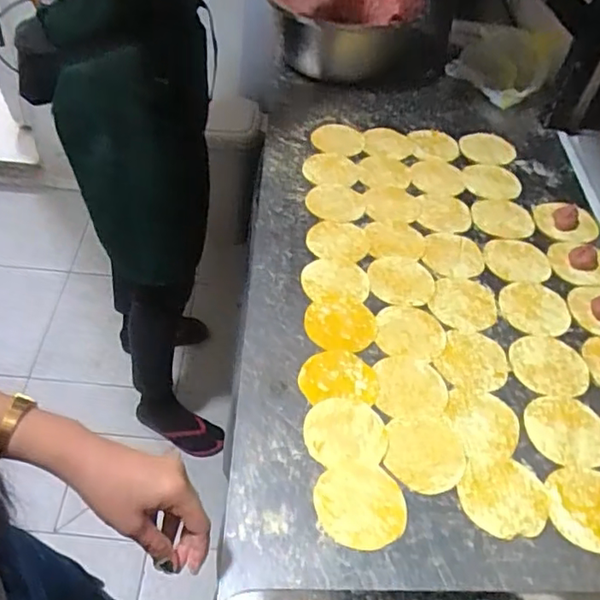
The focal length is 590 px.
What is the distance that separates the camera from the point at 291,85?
1.081m

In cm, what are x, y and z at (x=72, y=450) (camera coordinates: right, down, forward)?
(-17.3, 11.4, 43.4)

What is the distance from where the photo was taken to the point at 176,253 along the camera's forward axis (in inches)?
45.79

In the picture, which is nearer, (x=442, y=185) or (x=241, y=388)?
(x=241, y=388)

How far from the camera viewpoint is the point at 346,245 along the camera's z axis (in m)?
0.793

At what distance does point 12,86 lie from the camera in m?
1.983

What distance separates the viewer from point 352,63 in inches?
42.62

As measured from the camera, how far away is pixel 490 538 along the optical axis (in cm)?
55.2

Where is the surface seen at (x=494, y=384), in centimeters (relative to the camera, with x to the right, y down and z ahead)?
(21.1, 9.3, 66.6)

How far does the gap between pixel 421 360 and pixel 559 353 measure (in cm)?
16.4

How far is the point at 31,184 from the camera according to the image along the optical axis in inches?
78.47

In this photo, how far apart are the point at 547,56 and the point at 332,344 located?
0.725 metres

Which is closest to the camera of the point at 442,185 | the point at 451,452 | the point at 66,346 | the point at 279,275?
the point at 451,452

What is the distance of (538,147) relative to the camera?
3.360ft

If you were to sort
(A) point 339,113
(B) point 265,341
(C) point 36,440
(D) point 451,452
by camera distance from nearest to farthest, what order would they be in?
(C) point 36,440
(D) point 451,452
(B) point 265,341
(A) point 339,113

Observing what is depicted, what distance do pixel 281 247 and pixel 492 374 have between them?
300 mm

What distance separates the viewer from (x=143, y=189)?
1070 mm

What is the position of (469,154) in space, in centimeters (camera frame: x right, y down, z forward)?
(26.3, -22.7, 95.0)

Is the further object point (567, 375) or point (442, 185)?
point (442, 185)

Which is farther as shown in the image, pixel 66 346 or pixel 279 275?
pixel 66 346

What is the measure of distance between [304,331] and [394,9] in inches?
24.56

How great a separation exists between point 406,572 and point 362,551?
0.133 ft

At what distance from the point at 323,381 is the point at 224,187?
1.144 m
